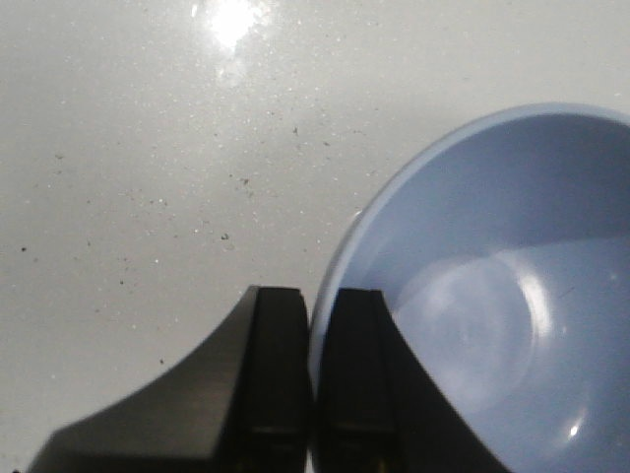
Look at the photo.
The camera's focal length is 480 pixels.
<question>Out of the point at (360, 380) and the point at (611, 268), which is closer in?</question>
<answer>point at (360, 380)</answer>
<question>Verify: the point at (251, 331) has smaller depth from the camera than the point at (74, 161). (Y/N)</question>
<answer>Y</answer>
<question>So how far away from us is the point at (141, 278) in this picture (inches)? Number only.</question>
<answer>7.2</answer>
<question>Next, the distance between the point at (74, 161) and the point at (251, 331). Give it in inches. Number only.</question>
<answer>5.1</answer>
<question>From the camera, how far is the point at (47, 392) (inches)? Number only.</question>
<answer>7.0</answer>
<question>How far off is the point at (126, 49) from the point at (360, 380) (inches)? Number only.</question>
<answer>6.5</answer>
